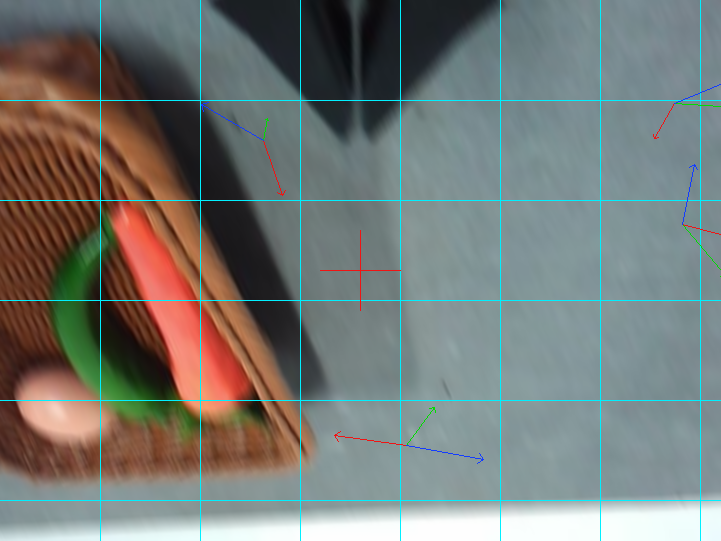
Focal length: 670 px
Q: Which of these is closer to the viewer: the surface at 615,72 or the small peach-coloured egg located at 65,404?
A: the surface at 615,72
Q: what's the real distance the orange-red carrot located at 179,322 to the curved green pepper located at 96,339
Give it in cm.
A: 5.8 cm
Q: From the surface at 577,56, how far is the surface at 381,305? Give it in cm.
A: 18.1 cm
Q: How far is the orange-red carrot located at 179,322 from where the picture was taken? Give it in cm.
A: 31.5 cm
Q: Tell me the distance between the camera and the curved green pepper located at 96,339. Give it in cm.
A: 34.3 cm
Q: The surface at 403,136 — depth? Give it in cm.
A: 27.9 cm
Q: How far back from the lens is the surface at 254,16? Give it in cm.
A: 8.0 cm
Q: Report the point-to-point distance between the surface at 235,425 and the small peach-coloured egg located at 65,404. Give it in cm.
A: 10.0 cm
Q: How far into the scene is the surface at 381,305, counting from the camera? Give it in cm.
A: 38.4 cm
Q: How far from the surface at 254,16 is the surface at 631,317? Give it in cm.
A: 36.3 cm
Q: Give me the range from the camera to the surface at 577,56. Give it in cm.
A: 24.8 cm
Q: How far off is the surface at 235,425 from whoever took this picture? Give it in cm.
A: 42.3 cm
